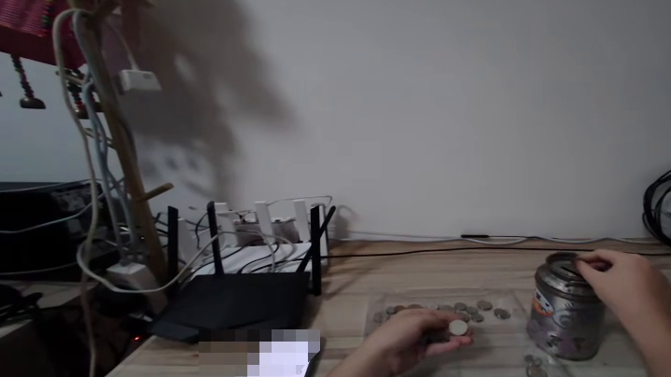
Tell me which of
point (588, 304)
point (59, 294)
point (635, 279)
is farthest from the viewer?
point (59, 294)

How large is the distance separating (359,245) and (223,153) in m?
0.440

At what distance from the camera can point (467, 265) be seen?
611 millimetres

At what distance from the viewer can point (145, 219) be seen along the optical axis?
0.717 metres

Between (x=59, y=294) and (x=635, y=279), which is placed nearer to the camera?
(x=635, y=279)

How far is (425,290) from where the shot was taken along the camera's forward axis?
54.5 centimetres

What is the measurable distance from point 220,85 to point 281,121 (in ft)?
0.492

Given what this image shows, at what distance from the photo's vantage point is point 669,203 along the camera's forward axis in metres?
0.589

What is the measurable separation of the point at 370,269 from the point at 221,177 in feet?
1.522

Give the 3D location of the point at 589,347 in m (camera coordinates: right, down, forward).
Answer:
(0.338, 0.285, 0.340)

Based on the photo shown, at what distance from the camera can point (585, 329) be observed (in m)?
0.331

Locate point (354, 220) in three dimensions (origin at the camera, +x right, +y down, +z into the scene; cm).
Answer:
(5.8, 11.1, 80.4)

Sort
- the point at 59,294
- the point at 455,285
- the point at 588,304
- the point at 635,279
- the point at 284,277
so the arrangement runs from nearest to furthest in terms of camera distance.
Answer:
1. the point at 635,279
2. the point at 588,304
3. the point at 455,285
4. the point at 284,277
5. the point at 59,294

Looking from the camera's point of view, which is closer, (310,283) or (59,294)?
(310,283)

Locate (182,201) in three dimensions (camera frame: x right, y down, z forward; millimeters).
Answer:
(-364, 39, 865)

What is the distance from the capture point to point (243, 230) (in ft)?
2.395

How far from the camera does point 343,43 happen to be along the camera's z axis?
6.109ft

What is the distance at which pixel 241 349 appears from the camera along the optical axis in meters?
0.494

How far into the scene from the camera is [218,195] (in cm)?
83.3

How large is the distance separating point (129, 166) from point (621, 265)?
2.649 feet

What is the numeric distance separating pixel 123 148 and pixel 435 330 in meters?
0.665

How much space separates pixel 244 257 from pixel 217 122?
0.402m
